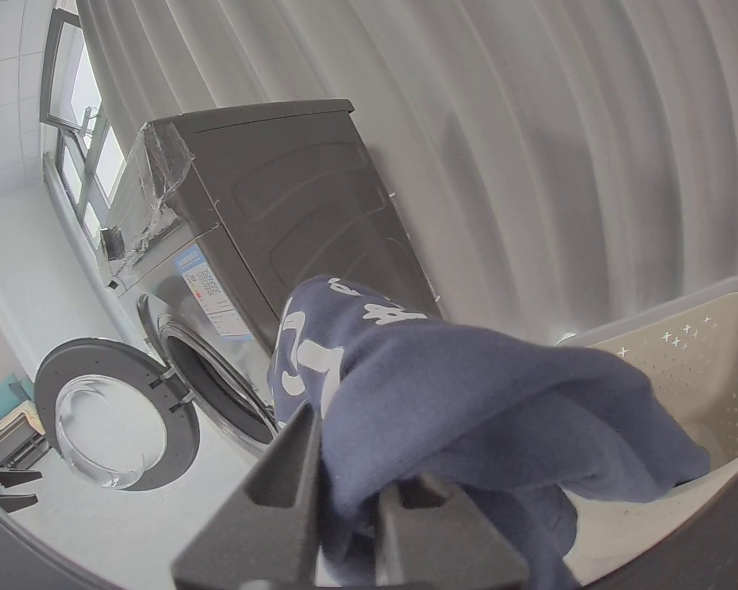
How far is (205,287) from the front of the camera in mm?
263

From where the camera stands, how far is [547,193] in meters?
0.604

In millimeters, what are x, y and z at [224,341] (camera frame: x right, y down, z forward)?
(-164, 57, 308)

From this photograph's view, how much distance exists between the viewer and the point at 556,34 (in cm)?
34.5

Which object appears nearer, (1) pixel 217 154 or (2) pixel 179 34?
(1) pixel 217 154

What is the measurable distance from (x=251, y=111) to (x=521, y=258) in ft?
2.116

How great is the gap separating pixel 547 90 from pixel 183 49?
110.6 centimetres

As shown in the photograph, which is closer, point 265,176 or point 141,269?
point 265,176

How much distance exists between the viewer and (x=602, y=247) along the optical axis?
55.4cm

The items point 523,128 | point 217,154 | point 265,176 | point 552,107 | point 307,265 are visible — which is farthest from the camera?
point 523,128

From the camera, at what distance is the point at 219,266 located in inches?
9.50

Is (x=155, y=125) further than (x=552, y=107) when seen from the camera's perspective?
No

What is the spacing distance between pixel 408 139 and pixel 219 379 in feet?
2.415

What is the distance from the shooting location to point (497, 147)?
0.551 meters

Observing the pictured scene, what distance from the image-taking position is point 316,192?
36.1 centimetres

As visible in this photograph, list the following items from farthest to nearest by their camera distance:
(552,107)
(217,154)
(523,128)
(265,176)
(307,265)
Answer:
(523,128) → (552,107) → (307,265) → (265,176) → (217,154)

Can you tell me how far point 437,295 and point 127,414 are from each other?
2.680 ft

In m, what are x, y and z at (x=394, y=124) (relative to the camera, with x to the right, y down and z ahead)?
(0.068, -0.400, 0.606)

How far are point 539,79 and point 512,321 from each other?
1.978 feet

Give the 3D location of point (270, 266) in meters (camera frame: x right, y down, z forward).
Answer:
(-0.102, -0.028, 0.286)

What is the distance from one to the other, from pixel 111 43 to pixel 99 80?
0.894 feet

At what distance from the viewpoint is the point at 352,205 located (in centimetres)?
42.6

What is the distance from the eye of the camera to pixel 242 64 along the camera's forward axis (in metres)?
0.631
